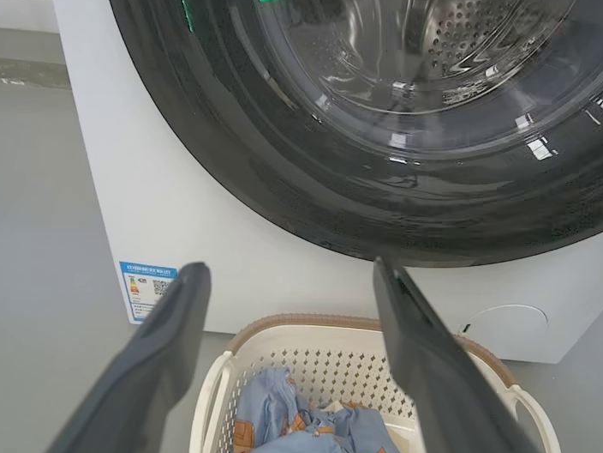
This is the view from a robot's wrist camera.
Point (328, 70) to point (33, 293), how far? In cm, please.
The distance is about 51.1 centimetres.

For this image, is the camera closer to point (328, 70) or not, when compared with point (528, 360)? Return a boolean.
true

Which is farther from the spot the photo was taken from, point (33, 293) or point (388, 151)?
Farther: point (33, 293)

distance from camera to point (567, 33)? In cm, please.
It's roughly 31.7 centimetres from the lens.

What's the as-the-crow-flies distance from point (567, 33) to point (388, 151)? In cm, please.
Somewhere around 16.3 centimetres.

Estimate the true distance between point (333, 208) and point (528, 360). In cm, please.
My estimate is 38.2 centimetres.

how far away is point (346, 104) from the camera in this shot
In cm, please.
Maybe 35.7 centimetres.

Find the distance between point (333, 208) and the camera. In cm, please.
Looks like 36.7 centimetres.

